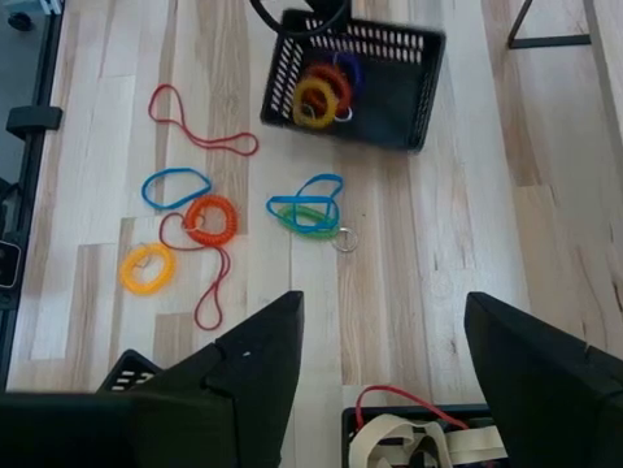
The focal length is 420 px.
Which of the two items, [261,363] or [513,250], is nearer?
[261,363]

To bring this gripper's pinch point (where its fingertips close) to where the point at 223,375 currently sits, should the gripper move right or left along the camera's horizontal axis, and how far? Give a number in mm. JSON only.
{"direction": "left", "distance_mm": 33}

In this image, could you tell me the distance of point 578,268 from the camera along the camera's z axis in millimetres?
370

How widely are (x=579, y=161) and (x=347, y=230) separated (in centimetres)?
24.1

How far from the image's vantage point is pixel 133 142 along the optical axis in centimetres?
47.1

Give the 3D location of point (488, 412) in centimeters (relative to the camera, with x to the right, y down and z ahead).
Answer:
(13.6, 13.7, 31.1)

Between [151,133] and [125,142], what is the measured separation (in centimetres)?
3.0

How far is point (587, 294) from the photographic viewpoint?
14.29 inches

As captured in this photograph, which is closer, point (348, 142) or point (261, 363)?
point (261, 363)

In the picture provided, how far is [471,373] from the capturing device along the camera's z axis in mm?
361

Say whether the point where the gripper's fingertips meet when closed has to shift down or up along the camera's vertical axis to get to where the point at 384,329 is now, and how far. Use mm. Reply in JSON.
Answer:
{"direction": "down", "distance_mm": 68}

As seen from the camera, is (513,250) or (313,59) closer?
(513,250)

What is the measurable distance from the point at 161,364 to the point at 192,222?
138 mm

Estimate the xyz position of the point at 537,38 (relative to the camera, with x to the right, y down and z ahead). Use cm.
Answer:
(24.5, -21.2, 43.5)

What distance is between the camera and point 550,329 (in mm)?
76

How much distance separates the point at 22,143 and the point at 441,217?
0.462 meters

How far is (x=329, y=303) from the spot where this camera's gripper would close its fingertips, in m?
0.292

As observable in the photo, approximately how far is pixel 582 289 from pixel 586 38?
27.3 cm

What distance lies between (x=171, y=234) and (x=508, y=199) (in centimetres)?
33.6

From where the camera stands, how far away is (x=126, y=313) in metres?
0.421

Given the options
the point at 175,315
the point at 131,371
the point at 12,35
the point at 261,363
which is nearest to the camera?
the point at 261,363

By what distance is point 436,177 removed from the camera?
0.413 meters

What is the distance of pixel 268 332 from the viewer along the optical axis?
0.080 m

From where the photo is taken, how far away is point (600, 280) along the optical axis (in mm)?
364

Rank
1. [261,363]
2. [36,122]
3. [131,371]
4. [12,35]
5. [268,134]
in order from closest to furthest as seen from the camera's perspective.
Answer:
[261,363] < [131,371] < [268,134] < [36,122] < [12,35]

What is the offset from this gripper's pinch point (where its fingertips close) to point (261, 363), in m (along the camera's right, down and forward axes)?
(-0.028, 0.003, -0.035)

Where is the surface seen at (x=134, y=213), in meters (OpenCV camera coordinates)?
(-0.181, -0.021, 0.448)
